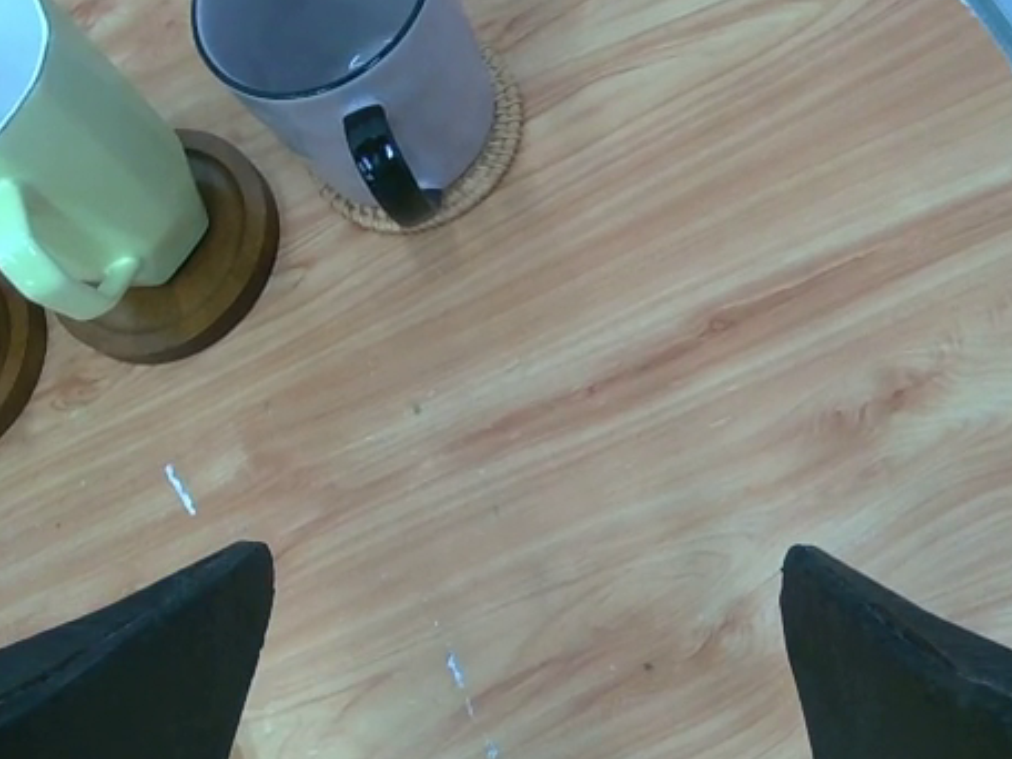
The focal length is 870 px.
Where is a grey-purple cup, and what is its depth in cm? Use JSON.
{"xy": [331, 38], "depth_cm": 33.4}
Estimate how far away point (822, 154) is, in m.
0.34
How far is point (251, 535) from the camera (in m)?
0.35
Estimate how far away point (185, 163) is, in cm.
34.8
